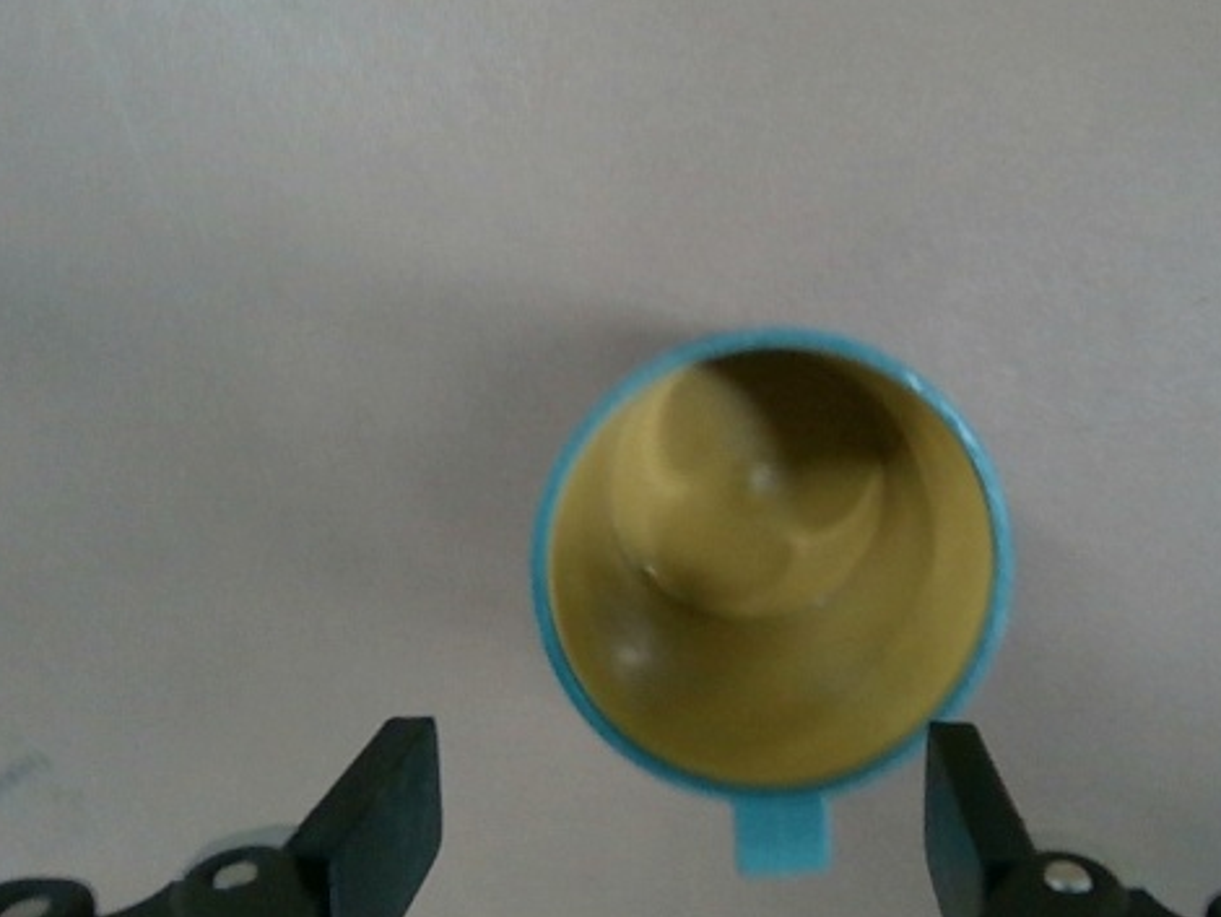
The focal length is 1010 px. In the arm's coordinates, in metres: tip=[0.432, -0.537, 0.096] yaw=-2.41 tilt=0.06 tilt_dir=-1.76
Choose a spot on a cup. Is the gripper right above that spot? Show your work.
Cup: pixel (775, 562)
Going straight down, the gripper lands at: (681, 761)
Error right in the image ≈ 0.025 m
Error up in the image ≈ 0.017 m
Image right, in the arm's axes = (cos(yaw), sin(yaw)) = (cos(-2.41), sin(-2.41)) = (-0.744, -0.668)
Image up, in the arm's axes = (-sin(yaw), cos(yaw)) = (0.668, -0.744)
Move = error right × image right + error up × image up = 0.025 × (-0.744, -0.668) + 0.017 × (0.668, -0.744) = (-0.007, -0.029) m
Target = tip + move = (0.432, -0.537) + (-0.007, -0.029) = (0.425, -0.566) m
Length of the move = √((-0.007)² + (-0.029)²) = 0.030 m
Lined up (within 0.02 m)? 0.030 ≥ 0.02, so no
